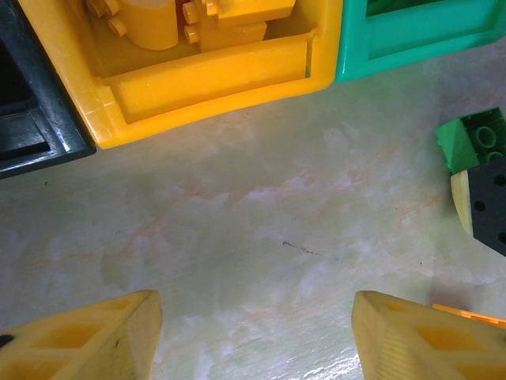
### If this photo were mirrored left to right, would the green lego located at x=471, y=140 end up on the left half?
yes

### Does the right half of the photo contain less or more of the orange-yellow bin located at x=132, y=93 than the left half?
less

